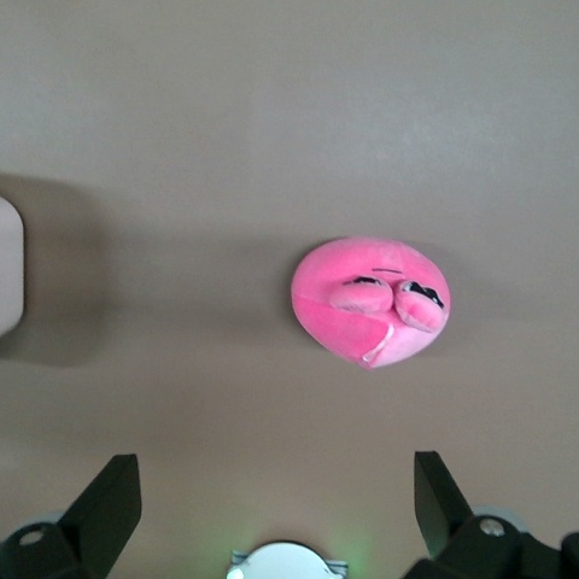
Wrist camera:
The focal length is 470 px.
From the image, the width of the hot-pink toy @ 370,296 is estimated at 17.6 centimeters.
